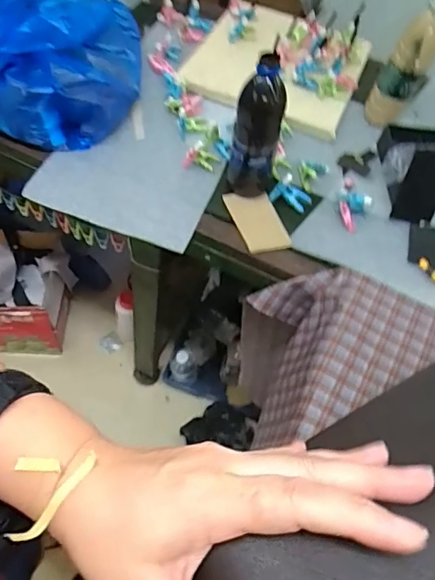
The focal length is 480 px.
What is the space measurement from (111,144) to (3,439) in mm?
607

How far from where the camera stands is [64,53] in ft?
2.22

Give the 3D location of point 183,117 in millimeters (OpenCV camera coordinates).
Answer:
(-57, -285, 759)

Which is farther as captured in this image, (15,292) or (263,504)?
(15,292)

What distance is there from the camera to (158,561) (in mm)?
197

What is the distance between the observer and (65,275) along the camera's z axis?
4.072ft

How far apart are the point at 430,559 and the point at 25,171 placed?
0.72 m

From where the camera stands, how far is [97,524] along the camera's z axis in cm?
20.8

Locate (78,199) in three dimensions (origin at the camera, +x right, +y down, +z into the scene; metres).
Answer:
(-0.198, -0.130, 0.658)

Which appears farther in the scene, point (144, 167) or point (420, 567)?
point (144, 167)

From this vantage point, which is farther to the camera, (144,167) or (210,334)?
(210,334)

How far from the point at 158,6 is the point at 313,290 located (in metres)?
0.72

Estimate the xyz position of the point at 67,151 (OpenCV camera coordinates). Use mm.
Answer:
(-236, -218, 718)

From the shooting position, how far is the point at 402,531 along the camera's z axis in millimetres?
185

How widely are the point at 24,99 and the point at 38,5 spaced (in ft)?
0.80

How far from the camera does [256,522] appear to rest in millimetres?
192

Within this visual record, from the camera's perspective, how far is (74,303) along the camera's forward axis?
4.407ft

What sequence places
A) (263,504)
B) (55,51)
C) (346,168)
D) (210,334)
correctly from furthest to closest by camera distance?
(210,334) > (346,168) > (55,51) > (263,504)

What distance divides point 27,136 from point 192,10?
1.546 feet

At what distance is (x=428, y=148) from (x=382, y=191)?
89mm

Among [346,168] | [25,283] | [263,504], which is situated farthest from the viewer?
[25,283]

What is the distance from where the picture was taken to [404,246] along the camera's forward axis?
720 mm

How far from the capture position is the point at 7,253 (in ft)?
4.04
